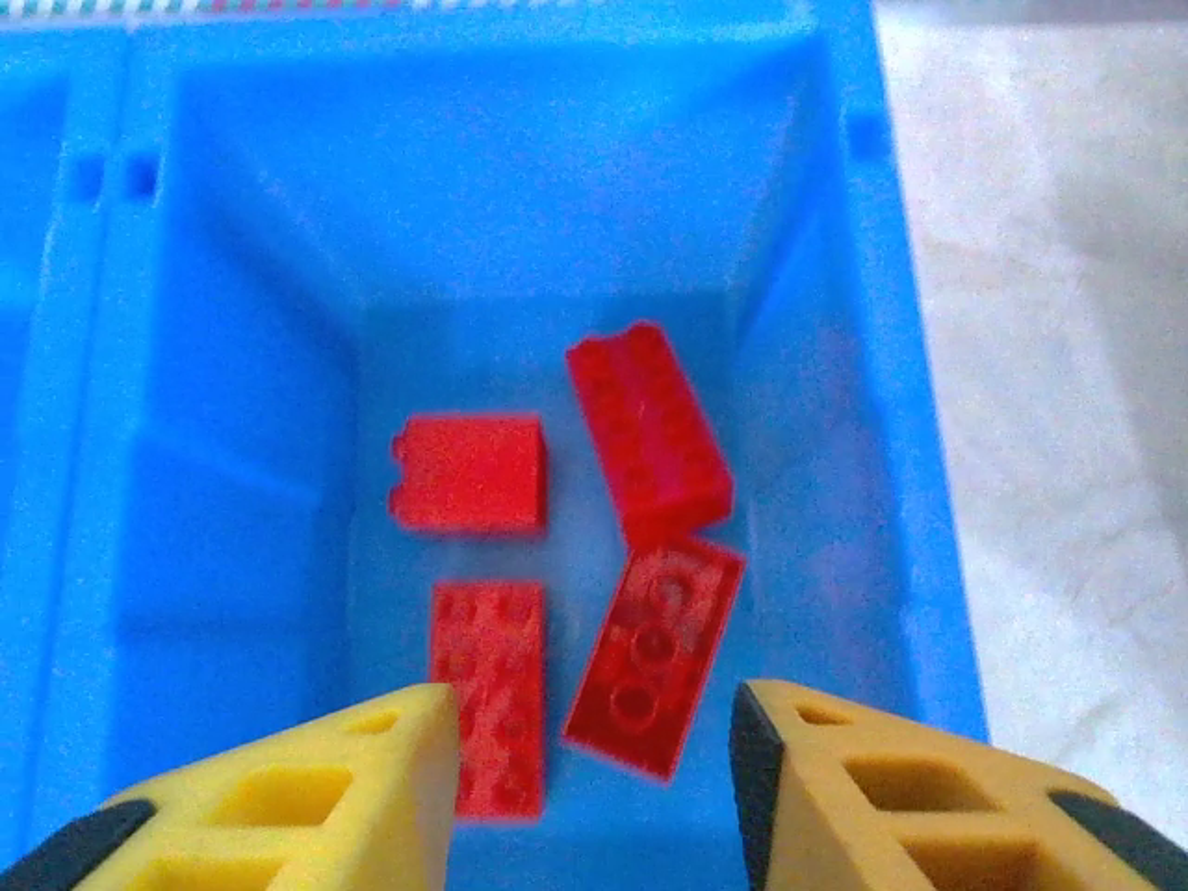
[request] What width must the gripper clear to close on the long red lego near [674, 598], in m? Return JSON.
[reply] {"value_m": 0.031}
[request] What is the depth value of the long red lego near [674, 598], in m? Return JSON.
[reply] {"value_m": 0.208}
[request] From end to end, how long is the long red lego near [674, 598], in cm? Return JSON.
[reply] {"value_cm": 6.4}
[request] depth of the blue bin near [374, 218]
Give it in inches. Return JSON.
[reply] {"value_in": 8.1}
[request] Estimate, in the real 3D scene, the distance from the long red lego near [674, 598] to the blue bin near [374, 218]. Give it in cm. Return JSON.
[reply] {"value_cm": 13.7}
